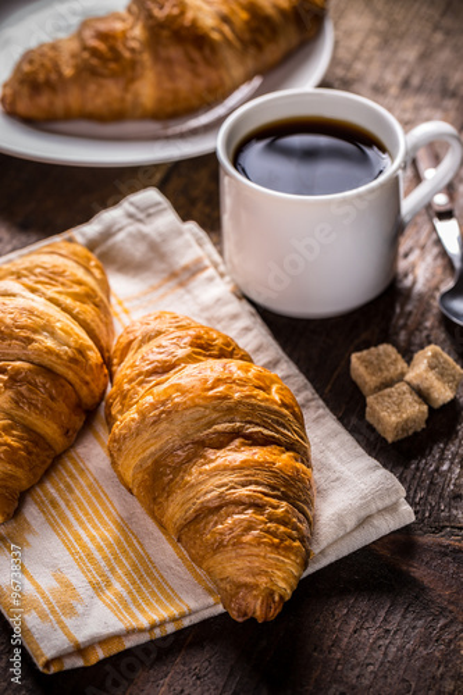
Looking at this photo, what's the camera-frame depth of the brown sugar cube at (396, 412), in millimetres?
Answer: Its depth is about 497 mm.
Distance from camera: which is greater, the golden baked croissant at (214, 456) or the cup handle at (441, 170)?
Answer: The cup handle, by depth.
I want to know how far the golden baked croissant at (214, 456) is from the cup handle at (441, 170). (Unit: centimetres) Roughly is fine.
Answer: Just about 19 cm.
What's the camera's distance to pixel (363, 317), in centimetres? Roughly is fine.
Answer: I'd estimate 55 cm.
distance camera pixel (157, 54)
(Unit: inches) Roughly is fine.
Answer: The depth is 25 in.
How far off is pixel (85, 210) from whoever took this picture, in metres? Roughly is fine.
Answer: Close to 0.62 m.
